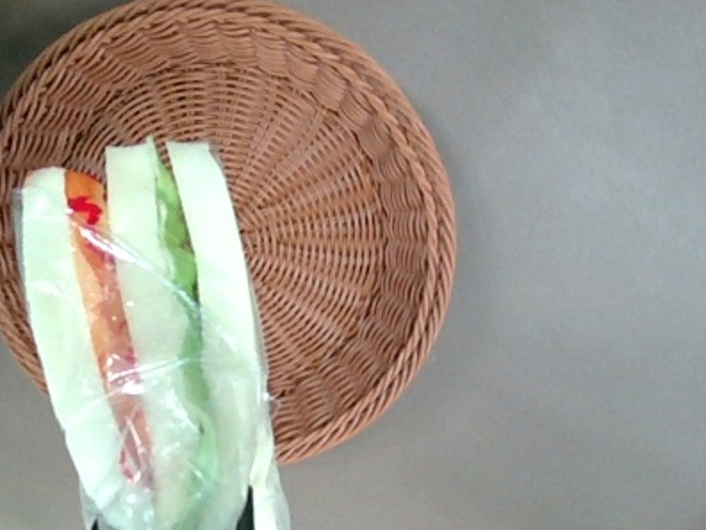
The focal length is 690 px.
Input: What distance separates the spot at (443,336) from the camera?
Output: ~47.9 cm
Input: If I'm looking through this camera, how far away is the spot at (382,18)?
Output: ~41.9 cm
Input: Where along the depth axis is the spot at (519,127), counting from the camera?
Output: ~43.8 cm
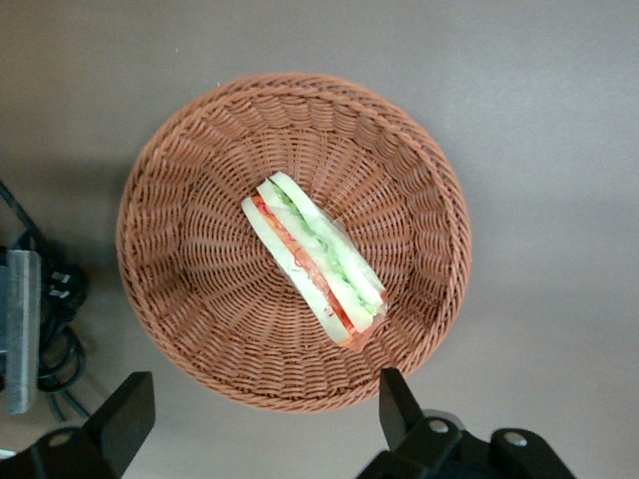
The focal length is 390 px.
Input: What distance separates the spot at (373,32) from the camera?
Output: ~32.1 cm
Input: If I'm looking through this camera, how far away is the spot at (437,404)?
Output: ~41.8 cm
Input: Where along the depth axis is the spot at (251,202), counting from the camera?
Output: ~32.0 cm
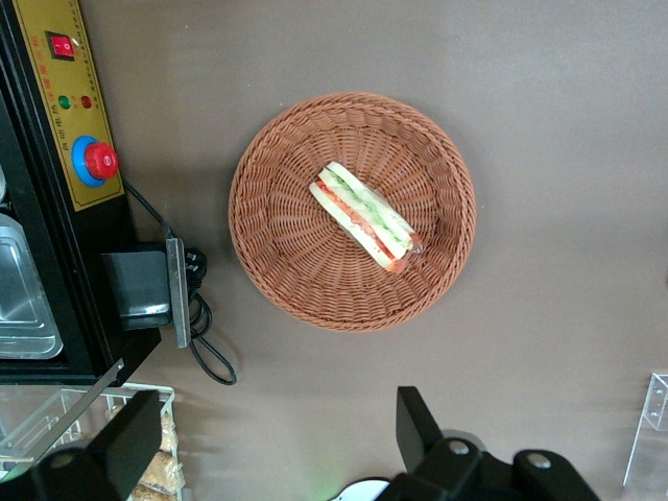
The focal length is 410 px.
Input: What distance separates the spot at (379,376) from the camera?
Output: ~62.2 cm
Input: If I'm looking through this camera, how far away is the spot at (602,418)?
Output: ~61.6 cm
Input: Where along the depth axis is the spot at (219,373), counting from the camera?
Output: ~64.4 cm
